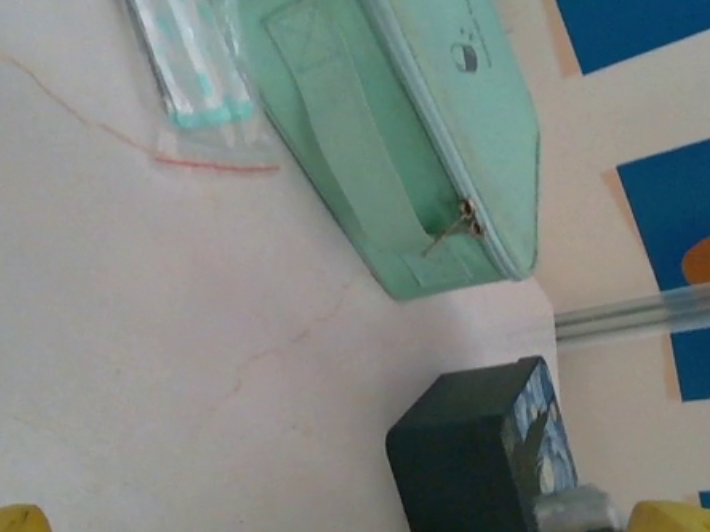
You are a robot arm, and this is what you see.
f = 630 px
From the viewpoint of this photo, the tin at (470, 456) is 13.8 in away.
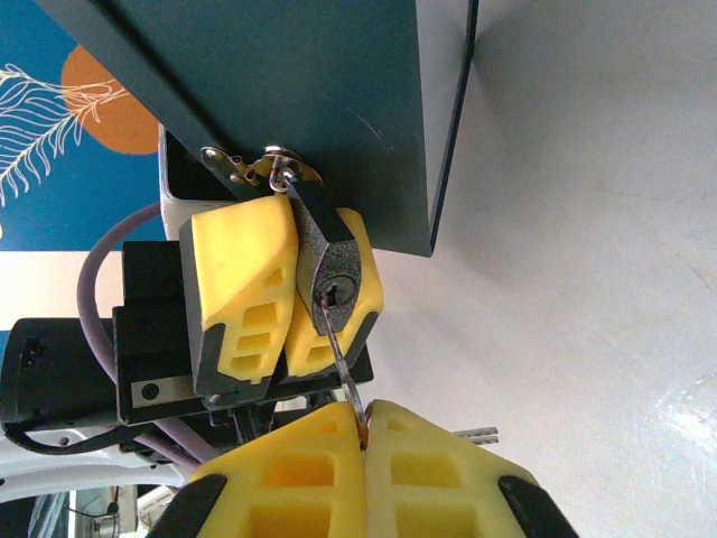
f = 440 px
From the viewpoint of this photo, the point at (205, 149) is 4.6 in away.
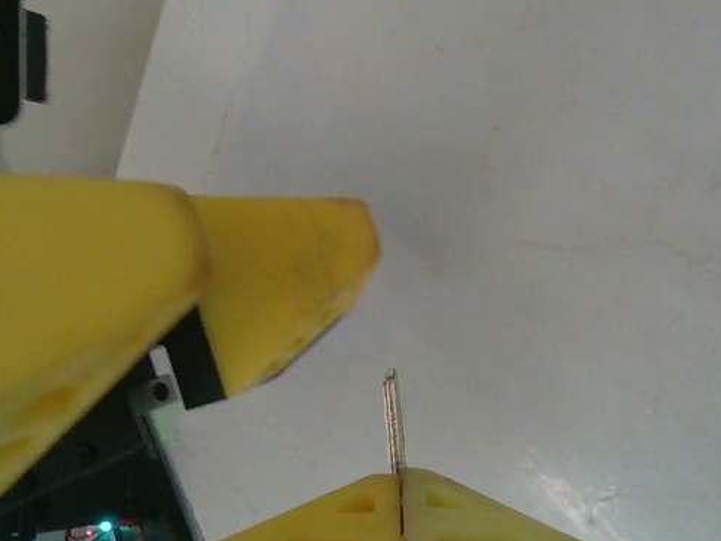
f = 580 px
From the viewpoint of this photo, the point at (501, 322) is 7.8 in away.
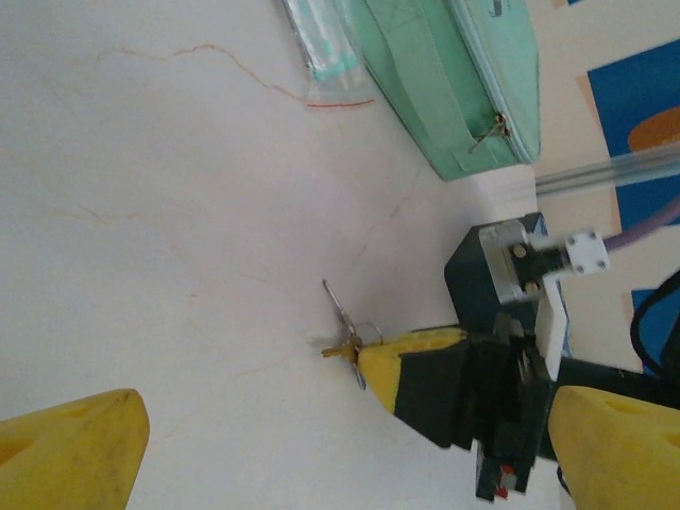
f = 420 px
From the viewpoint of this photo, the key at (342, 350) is 10.2 in away.
